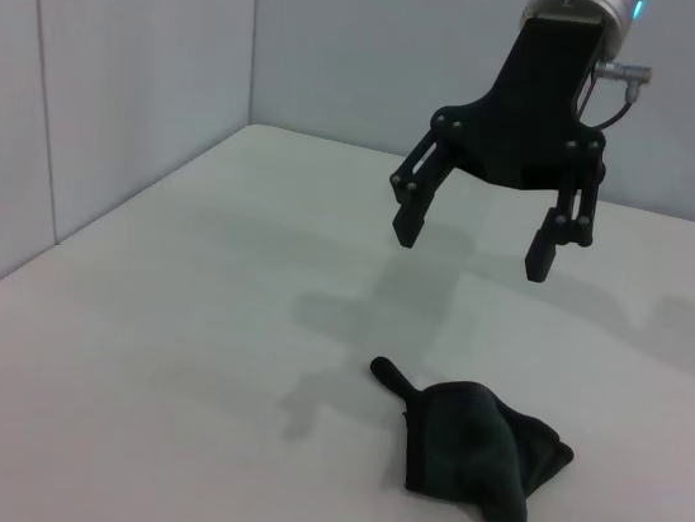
> Please tell me the depth of the rag @ (477, 455) as seen from the camera.
0.467 m
> 0.2 m — is the surface at (93, 518) closer than that to the camera? (yes/no)
No
> The surface at (8, 37) is how far from the camera?
0.545 m
> Depth of the surface at (690, 410) from the viewer?
0.573 m
> Would you say the surface at (343, 507) sits under 1.1 m away from the camera? (yes/no)
Yes
> I want to know how far the surface at (680, 153) is from the camera.
0.855 m
> Distance, the rag @ (477, 455) to the surface at (343, 507)?
0.087 m
> How much distance lies between the surface at (690, 410) and the surface at (680, 153), point to point?
0.379 m
